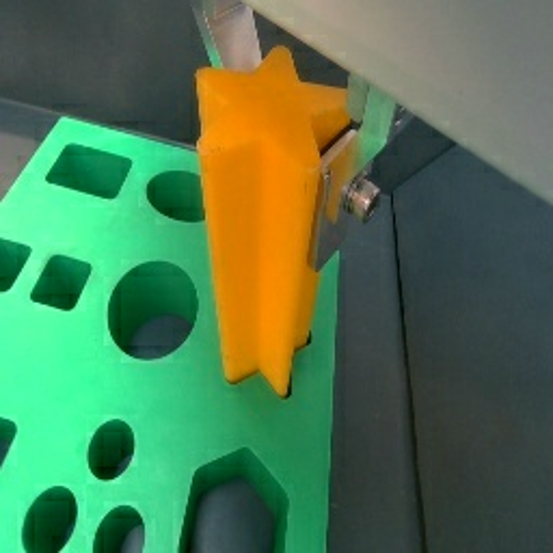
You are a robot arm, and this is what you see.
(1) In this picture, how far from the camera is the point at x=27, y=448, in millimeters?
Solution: 161 millimeters.
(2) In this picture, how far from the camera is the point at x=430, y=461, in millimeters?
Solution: 221 millimeters.
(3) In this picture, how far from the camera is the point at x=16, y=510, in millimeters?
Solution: 150 millimeters.
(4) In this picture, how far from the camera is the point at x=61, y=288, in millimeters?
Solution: 222 millimeters.
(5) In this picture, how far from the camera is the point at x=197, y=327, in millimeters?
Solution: 201 millimeters.
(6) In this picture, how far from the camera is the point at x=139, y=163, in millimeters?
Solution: 257 millimeters.
